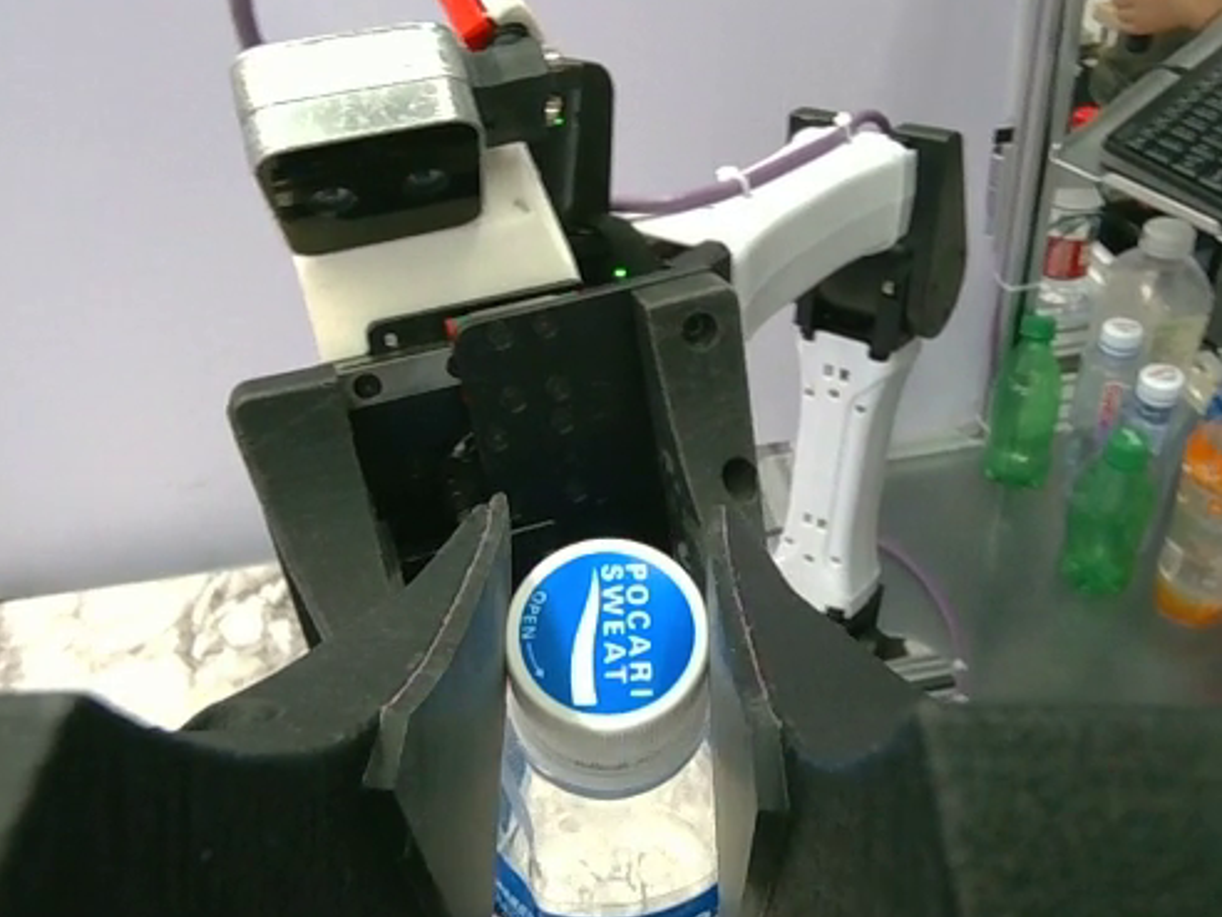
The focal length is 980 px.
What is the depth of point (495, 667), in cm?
10.2
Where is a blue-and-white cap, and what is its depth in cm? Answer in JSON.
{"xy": [609, 612], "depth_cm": 13.2}
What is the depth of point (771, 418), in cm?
98.1
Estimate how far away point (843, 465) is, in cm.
60.2
